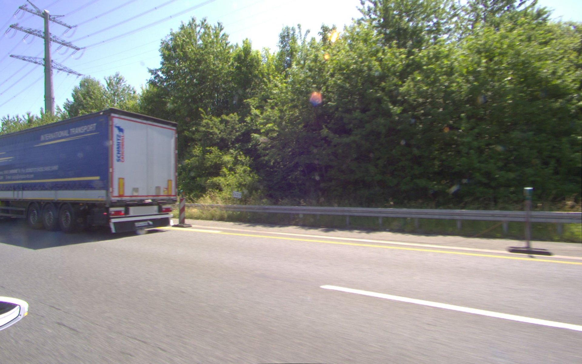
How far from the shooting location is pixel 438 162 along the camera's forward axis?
13078 millimetres

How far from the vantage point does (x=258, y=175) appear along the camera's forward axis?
62.3ft

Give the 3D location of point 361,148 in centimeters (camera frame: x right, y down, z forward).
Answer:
(340, -183, 1446)

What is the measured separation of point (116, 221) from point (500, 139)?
1461 cm

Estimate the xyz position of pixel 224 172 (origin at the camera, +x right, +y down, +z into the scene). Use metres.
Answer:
(-4.27, -0.95, 18.96)

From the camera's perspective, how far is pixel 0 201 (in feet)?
49.4

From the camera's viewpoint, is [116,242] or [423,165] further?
[423,165]

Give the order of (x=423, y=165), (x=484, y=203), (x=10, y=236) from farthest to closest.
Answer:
(x=423, y=165), (x=484, y=203), (x=10, y=236)

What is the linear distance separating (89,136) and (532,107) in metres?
16.2

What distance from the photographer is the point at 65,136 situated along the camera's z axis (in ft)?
35.6

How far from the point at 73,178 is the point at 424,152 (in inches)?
538

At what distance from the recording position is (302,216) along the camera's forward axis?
13.4 m

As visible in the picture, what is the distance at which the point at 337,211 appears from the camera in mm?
12433

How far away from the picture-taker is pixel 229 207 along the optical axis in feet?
50.4

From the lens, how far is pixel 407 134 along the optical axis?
12996 mm

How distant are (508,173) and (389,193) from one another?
565 centimetres

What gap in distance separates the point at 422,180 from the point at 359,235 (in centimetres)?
528

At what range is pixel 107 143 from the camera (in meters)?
9.54

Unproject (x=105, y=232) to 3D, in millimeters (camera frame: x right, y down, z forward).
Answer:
(-6879, 1592, 11021)

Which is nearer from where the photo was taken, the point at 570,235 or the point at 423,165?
the point at 570,235

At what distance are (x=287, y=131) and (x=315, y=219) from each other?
7386mm

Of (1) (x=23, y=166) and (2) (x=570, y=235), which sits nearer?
(2) (x=570, y=235)

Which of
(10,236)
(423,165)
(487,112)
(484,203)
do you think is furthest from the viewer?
(423,165)
